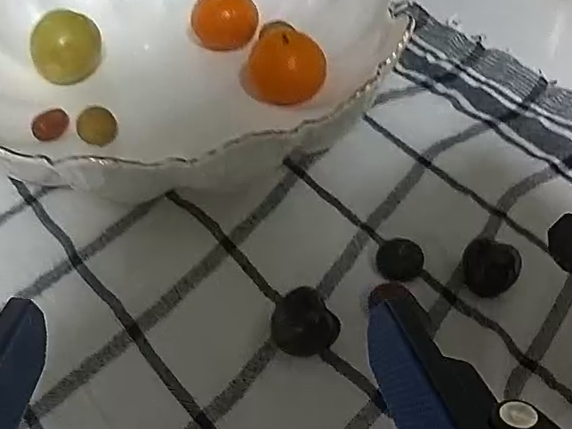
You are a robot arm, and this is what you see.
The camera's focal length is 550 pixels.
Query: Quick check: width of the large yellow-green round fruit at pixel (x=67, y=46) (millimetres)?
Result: 47mm.
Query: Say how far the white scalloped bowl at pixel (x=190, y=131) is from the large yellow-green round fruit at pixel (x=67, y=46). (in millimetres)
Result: 98mm.
